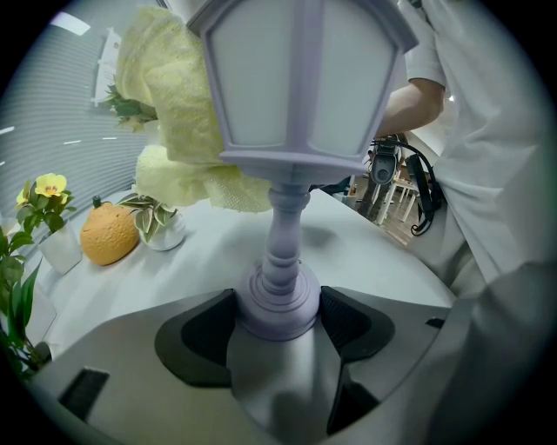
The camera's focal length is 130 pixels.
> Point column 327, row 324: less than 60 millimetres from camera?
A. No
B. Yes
A. No
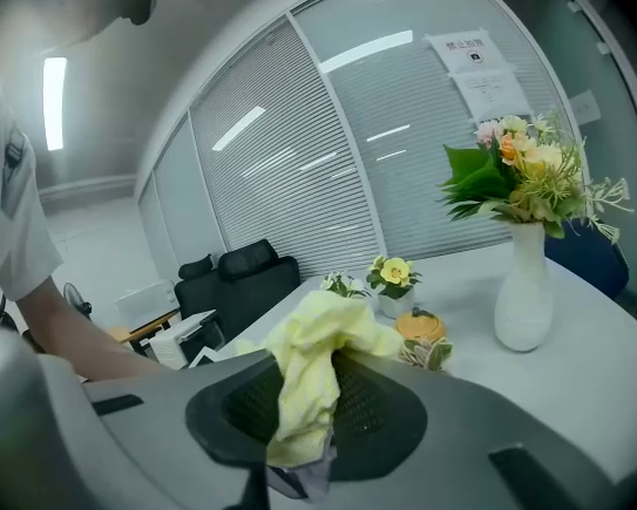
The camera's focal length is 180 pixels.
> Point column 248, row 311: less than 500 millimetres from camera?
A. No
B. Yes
A. No
